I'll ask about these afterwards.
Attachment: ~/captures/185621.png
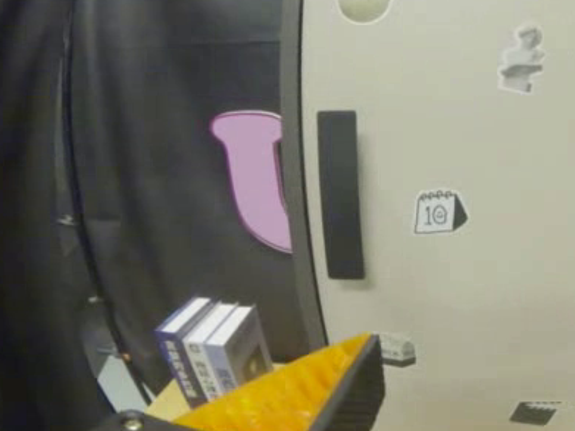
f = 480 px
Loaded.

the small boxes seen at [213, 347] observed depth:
27.2 inches.
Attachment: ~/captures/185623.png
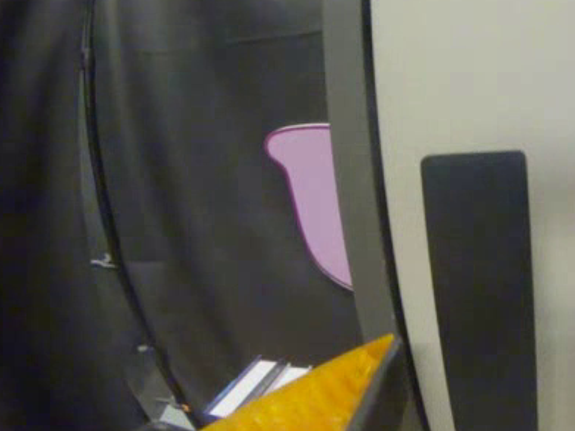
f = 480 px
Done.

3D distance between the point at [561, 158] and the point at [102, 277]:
33.3 inches.
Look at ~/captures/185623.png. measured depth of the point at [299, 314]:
30.9 inches.
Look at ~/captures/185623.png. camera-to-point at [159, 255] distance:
32.5 inches.
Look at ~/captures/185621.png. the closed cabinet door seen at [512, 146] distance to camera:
14.0 inches.
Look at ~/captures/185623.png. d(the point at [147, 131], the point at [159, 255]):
9.1 inches.
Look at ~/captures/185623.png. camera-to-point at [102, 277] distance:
32.7 inches.
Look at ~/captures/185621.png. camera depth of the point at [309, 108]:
16.1 inches.
